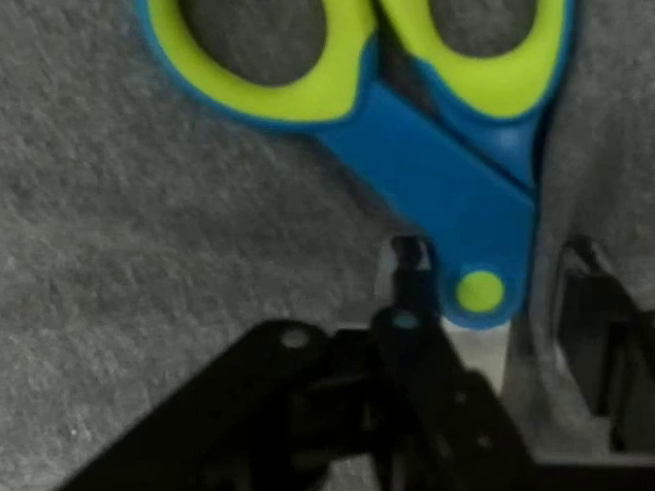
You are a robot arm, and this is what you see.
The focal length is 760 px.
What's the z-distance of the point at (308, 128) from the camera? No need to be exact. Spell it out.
fifteen centimetres
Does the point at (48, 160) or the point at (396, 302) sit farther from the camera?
the point at (48, 160)
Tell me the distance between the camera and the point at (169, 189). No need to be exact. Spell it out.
seventeen centimetres
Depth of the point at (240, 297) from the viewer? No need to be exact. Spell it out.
eighteen centimetres
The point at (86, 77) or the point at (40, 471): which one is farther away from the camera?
the point at (40, 471)
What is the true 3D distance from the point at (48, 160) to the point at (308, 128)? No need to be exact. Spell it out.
six centimetres
